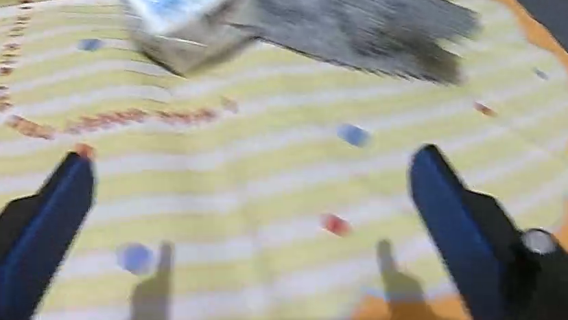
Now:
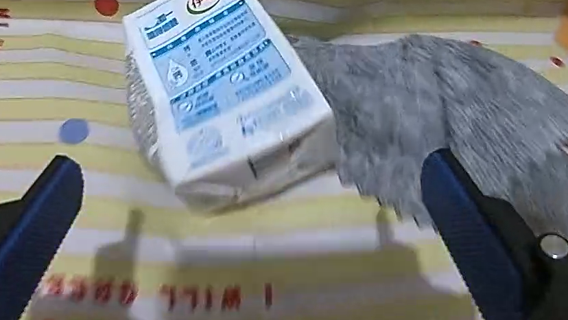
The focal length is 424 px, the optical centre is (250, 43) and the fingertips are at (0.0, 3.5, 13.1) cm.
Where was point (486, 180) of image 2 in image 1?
[367, 21]
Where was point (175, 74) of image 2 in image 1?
out of view
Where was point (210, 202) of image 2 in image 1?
[184, 56]
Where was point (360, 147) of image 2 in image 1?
[280, 22]
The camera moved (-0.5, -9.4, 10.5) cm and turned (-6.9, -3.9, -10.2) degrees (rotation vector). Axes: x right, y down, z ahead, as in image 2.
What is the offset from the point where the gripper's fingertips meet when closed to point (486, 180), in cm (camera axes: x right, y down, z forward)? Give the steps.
Same point in image 1: (367, 21)
Lens distortion: too large to triangulate
Depth ≈ 16.4 cm
Right of the camera ≈ 10.7 cm
Down from the camera ≈ 6.2 cm
Offset = (right, down, depth) - fingertips = (10.7, 6.2, 16.4) - (0.0, 3.5, 13.1) = (10.7, 2.7, 3.3) cm
Between the fingers? no
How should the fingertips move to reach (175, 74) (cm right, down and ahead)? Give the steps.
Same point in image 1: out of view, so can't triangulate
Depth ≈ 18.7 cm
Right of the camera = (x - centre x) × depth / focal length = (175 - 250) × 18.7 / 424 = -3.3 cm
Down from the camera = (y - centre y) × depth / focal length = (74 - 43) × 18.7 / 424 = 1.4 cm
Offset = (right, down, depth) - fingertips = (-3.3, 1.4, 18.7) - (0.0, 3.5, 13.1) = (-3.3, -2.1, 5.6) cm
Between the fingers? no
